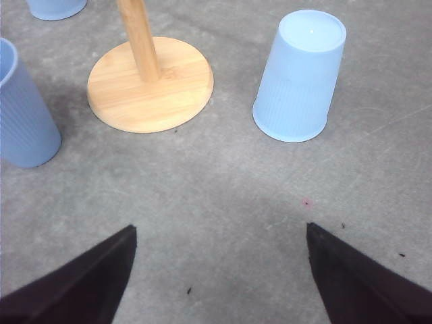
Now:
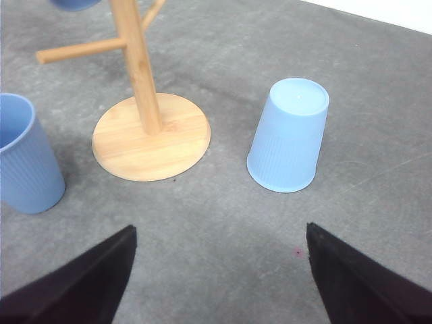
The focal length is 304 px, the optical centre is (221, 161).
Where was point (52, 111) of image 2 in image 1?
[43, 60]
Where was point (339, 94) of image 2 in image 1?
[355, 35]
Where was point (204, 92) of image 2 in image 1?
[206, 36]
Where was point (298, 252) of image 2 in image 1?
[306, 203]
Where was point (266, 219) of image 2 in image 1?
[273, 169]
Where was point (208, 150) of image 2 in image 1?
[211, 99]
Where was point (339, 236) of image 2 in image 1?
[350, 186]
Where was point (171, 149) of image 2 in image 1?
[170, 98]
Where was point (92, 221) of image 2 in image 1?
[92, 174]
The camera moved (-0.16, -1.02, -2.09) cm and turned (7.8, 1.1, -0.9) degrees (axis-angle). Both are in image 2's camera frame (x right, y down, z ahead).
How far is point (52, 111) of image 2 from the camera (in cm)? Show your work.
In image 1: (43, 60)
Lens distortion: small
With the camera's turn undone = (43, 60) rotated by (-7.8, -1.1, 0.9) degrees = (43, 101)
Disparity in y = 101 - 111 = -10 px
Pixels from centre = 101 - 161 = -60 px
Depth = (focal length * move down - pixels from centre * move ahead) / disparity = (304 * (-1.02) - (-60) * (-2.09)) / (-10) = (-310.08 - 125.4) / (-10) = -435.48 / (-10) = 43.5 cm
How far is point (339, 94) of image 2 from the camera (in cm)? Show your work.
In image 1: (355, 35)
Lens distortion: small
With the camera's turn undone = (355, 35) rotated by (-7.8, -1.1, 0.9) degrees = (344, 84)
Disparity in y = 84 - 94 = -10 px
Pixels from centre = 84 - 161 = -77 px
Depth = (focal length * move down - pixels from centre * move ahead) / disparity = (304 * (-1.02) - (-77) * (-2.09)) / (-10) = (-310.08 - 160.93) / (-10) = -471.01 / (-10) = 47.1 cm
